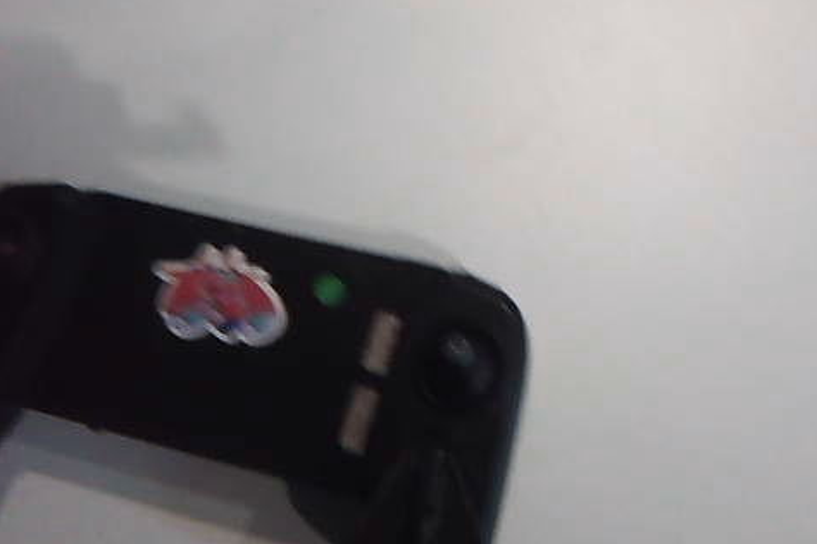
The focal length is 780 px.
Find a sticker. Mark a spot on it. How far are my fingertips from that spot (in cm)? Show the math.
Where the fingertips would meet: pixel (429, 489), depth ~ 9.6 cm
Sticker: pixel (219, 295), depth ~ 28.2 cm
Forward = object depth - fingertip depth = 28.2 - 9.6 = 18.6 cm
Right of the fingertips ~ -9.3 cm
Down from the fingertips ~ 0.2 cm
Straight-line distance = sqrt(forward**2 + right**2 + down**2) = sqrt(18.6**2 + (-9.3)**2 + 0.2**2) = 20.8 cm
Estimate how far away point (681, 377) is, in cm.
28.9
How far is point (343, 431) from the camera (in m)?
0.26
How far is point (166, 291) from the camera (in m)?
0.28
